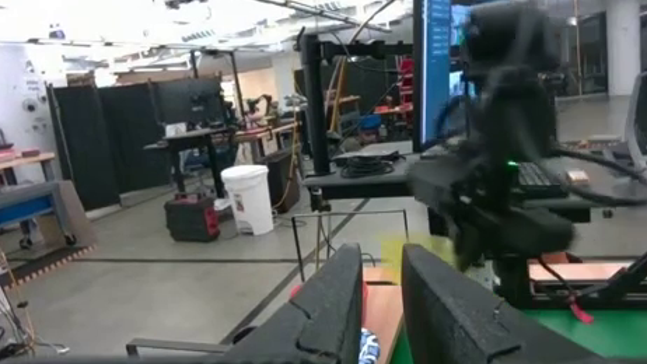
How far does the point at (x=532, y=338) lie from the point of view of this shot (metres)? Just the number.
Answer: 0.06
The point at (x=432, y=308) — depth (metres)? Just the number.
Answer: 0.08
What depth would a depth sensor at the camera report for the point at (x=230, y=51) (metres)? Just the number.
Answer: 5.55
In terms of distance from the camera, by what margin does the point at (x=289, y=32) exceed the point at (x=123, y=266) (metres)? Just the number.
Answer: 1.68
